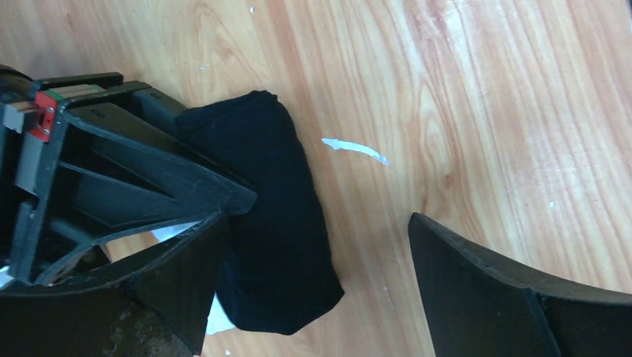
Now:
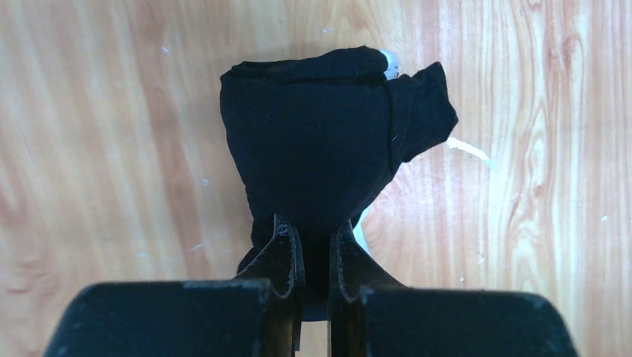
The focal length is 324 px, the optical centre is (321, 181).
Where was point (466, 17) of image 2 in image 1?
[315, 13]
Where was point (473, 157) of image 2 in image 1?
[361, 154]
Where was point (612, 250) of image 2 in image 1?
[575, 245]
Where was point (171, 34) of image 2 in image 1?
hidden
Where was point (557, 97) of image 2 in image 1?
[439, 68]
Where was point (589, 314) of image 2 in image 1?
hidden
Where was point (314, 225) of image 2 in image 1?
moved
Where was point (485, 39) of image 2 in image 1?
[340, 29]
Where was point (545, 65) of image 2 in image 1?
[414, 35]
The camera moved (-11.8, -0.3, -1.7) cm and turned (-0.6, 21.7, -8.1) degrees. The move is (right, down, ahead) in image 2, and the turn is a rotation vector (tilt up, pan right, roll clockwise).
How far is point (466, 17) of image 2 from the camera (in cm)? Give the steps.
Same point in image 1: (315, 13)
Lens distortion: small
Without the rotation = (315, 13) rotated by (0.6, -21.7, 8.1) degrees = (212, -11)
Shift in x = 212 - 466 = -254 px
Pixels from centre = 212 - 321 = -109 px
Depth = (focal length · move right - pixels from centre · move ahead) / shift = (324 · (-11.8) - (-109) · (-1.7)) / (-254) = (-3823.2 - 185.3) / (-254) = -4008.5 / (-254) = 15.8 cm
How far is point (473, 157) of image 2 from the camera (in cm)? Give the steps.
Same point in image 1: (361, 154)
Lens distortion: small
Without the rotation = (361, 154) rotated by (0.6, -21.7, 8.1) degrees = (240, 147)
Shift in x = 240 - 473 = -233 px
Pixels from centre = 240 - 321 = -81 px
Depth = (focal length · move right - pixels from centre · move ahead) / shift = (324 · (-11.8) - (-81) · (-1.7)) / (-233) = (-3823.2 - 137.7) / (-233) = -3960.9 / (-233) = 17.0 cm
